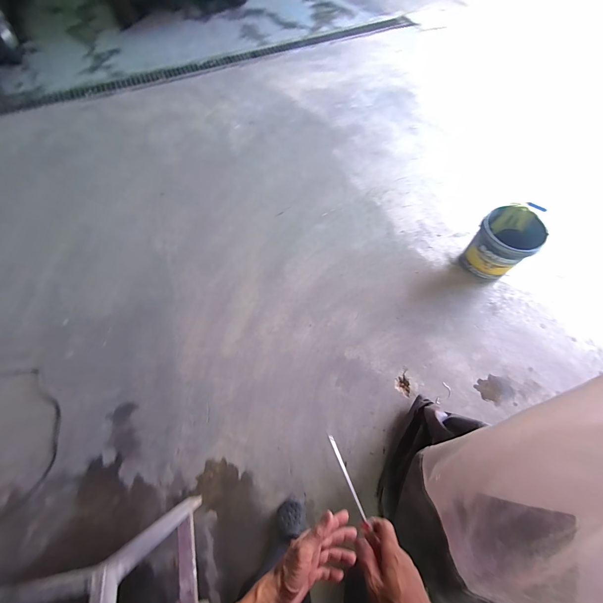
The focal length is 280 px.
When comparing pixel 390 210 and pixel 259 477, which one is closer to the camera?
pixel 259 477

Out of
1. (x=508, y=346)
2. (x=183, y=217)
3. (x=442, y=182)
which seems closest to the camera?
(x=508, y=346)

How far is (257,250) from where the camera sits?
5.833 ft

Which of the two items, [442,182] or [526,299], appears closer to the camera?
[526,299]

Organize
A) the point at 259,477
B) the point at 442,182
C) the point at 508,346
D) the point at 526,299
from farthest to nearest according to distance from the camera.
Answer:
the point at 442,182 > the point at 526,299 > the point at 508,346 > the point at 259,477

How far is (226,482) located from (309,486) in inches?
14.45

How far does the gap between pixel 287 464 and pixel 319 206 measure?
163.6 cm

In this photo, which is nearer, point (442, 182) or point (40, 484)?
point (40, 484)

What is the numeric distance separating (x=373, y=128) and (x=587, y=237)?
68.17 inches

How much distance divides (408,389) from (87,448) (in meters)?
1.576

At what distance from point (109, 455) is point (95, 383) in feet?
1.262

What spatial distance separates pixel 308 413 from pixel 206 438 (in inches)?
19.51

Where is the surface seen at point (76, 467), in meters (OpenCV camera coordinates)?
(-1.060, 0.780, 1.306)

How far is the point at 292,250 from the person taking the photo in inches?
70.33

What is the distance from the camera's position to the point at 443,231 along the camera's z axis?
1.865m

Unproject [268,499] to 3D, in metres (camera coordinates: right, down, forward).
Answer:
(-0.142, 0.854, 1.198)

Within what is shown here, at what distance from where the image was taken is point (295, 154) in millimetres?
2306

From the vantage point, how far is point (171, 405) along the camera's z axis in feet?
4.525

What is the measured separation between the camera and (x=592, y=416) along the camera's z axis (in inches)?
15.03

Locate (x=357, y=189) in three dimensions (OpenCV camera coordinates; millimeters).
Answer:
(430, -858, 2124)

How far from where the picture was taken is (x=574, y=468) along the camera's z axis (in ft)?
1.339

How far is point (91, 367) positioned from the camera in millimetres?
1496

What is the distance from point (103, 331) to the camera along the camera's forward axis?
1536mm
